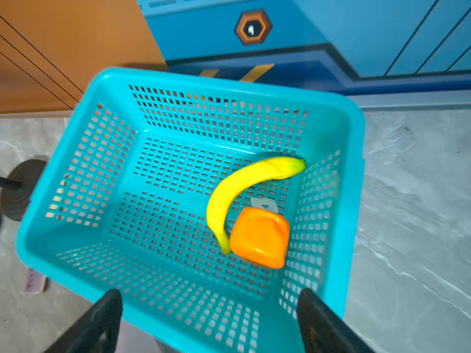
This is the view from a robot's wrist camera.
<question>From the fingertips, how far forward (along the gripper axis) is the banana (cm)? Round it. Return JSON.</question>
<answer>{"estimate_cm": 20}</answer>
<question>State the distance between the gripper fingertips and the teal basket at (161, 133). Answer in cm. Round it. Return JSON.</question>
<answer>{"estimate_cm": 32}</answer>
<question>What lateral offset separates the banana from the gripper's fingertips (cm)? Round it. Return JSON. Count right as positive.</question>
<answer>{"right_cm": 9}</answer>
